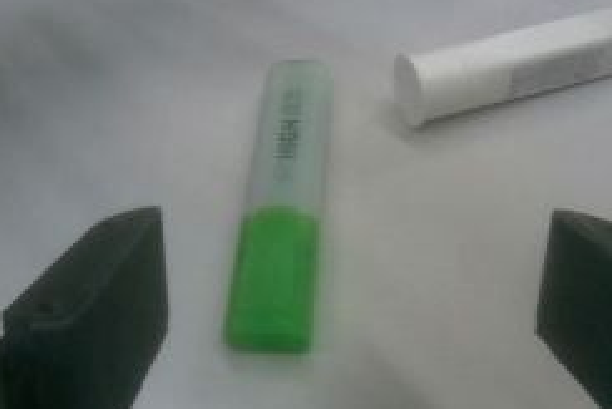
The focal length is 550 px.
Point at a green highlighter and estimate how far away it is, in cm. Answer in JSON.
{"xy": [272, 289], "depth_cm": 15.0}
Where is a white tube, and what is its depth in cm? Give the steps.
Position in the image: (553, 56)
Endpoints: (510, 33), (525, 97)
Size in the image = √((525 − 510)² + (97 − 33)²) = 66 px
Actual size ≈ 2.4 cm
Distance from the camera = focal length × actual size ÷ size in the image = 550 × 2.4 ÷ 66 = 20.0 cm
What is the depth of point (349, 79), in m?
0.23
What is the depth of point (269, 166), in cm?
18.0
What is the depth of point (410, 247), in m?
0.17
